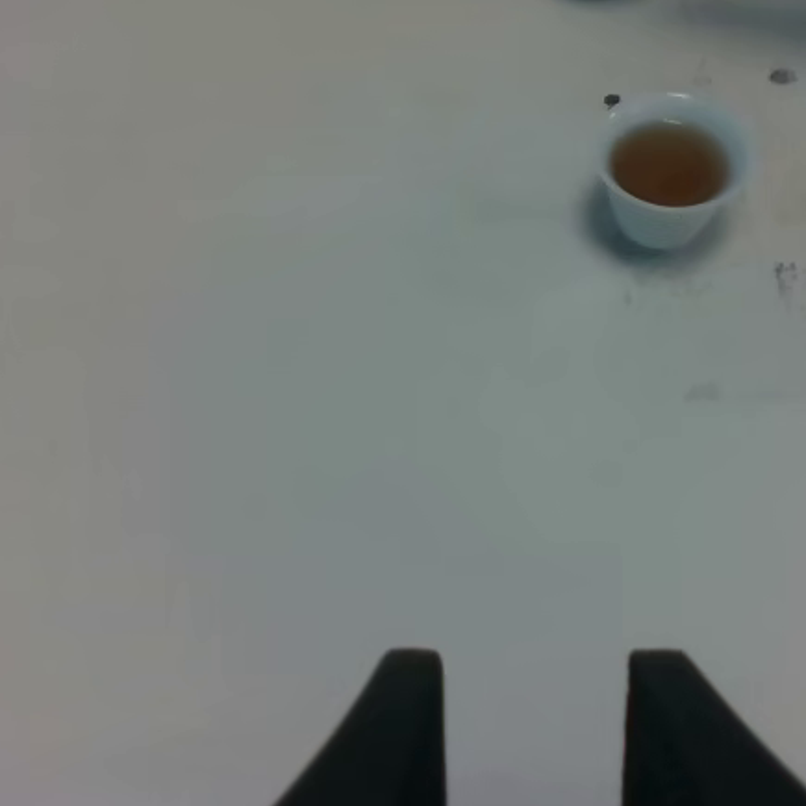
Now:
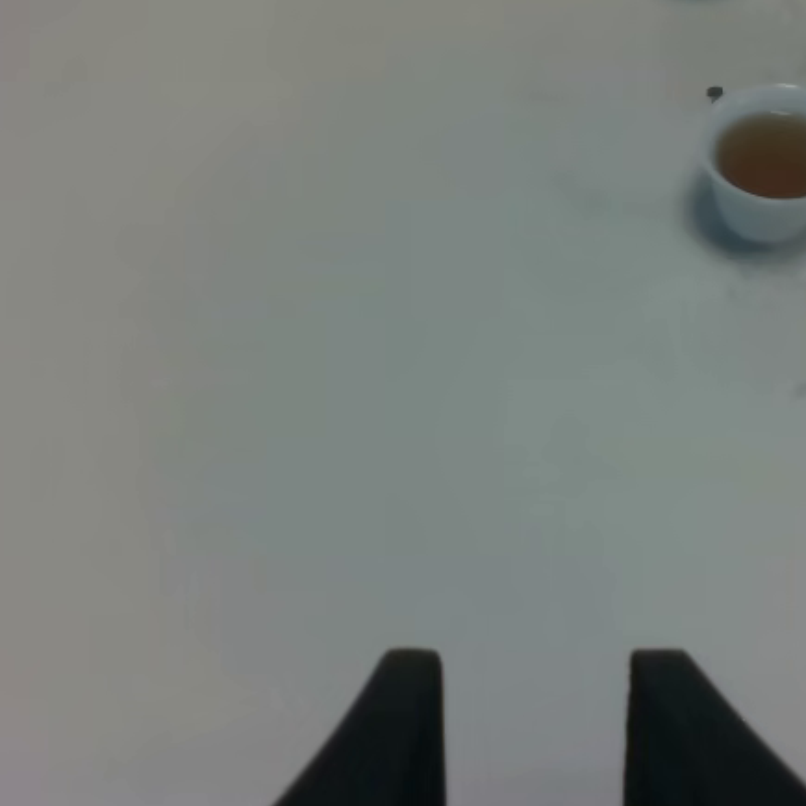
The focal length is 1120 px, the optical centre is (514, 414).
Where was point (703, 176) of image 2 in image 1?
[598, 184]
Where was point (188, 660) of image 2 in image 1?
[69, 675]
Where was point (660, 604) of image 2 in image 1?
[555, 609]
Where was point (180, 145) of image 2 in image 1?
[65, 142]
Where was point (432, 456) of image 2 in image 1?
[327, 463]
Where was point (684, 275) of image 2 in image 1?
[581, 281]
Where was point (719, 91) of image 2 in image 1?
[616, 99]
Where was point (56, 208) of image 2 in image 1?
out of view
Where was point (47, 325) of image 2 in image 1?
out of view
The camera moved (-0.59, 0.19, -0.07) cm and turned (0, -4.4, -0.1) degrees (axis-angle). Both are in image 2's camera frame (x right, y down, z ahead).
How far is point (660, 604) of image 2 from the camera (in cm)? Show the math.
In image 1: (555, 609)
Lens distortion: small
Without the rotation = (555, 609) rotated by (0, 4.4, 0.1) degrees = (641, 610)
Disparity in x = 641 - 660 = -19 px
Pixels from centre = 641 - 514 = 127 px
Depth = (focal length * move right - pixels from centre * move ahead) / disparity = (1120 * (-0.59) - 127 * (-0.07)) / (-19) = (-660.8 - (-8.89)) / (-19) = -651.91 / (-19) = 34.3 cm
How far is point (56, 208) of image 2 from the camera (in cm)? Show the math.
In image 1: out of view, so can't triangulate
Depth by eye: about 44.9 cm
